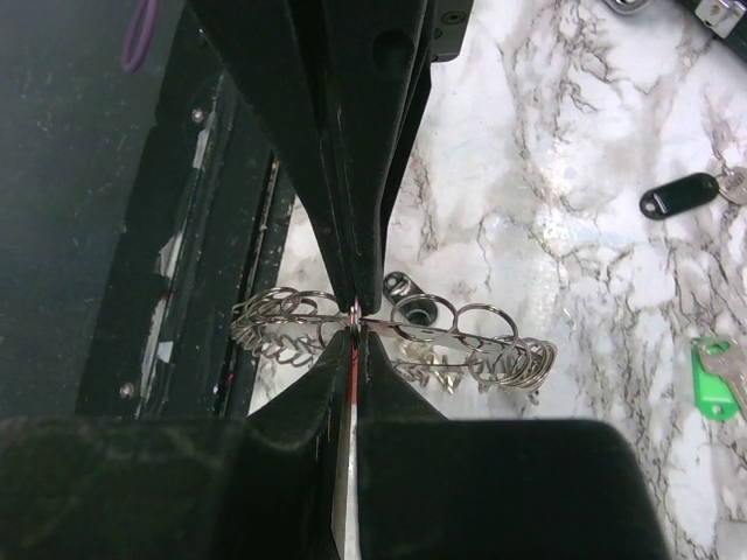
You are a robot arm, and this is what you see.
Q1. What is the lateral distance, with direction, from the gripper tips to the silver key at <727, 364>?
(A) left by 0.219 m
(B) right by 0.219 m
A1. B

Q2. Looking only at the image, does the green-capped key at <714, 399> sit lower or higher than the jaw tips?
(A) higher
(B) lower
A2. B

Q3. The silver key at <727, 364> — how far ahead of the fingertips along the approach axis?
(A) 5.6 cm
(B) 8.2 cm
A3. A

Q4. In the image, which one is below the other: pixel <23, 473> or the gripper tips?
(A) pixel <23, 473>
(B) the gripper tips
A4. A

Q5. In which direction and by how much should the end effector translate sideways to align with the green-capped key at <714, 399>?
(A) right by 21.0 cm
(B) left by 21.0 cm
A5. A

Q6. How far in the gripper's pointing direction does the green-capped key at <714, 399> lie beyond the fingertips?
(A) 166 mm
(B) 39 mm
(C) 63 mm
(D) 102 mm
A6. B

